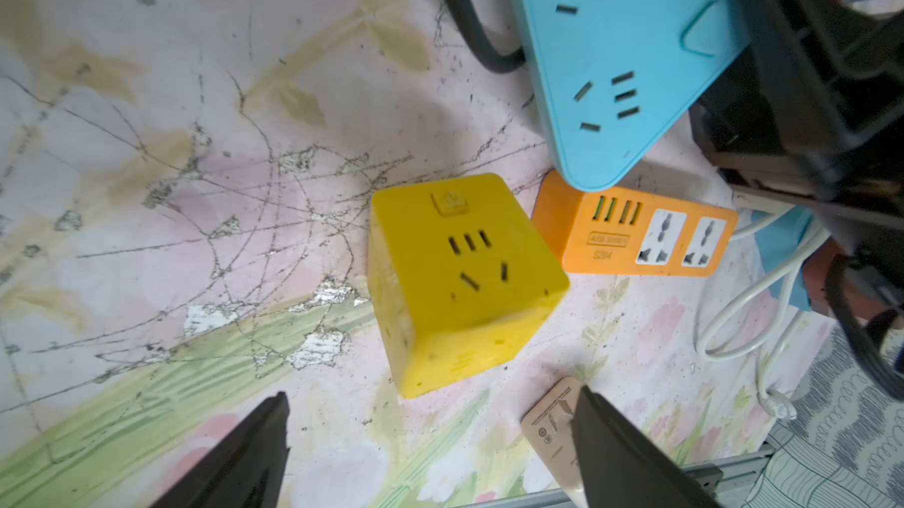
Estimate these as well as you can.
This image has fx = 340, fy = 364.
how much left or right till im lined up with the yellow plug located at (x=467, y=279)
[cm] 1.2 cm right, more or less.
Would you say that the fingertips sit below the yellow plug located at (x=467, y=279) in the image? Yes.
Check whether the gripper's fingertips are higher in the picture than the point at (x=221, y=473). Yes.
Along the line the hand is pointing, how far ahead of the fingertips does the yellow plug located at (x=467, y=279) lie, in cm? The yellow plug located at (x=467, y=279) is 3.2 cm ahead.
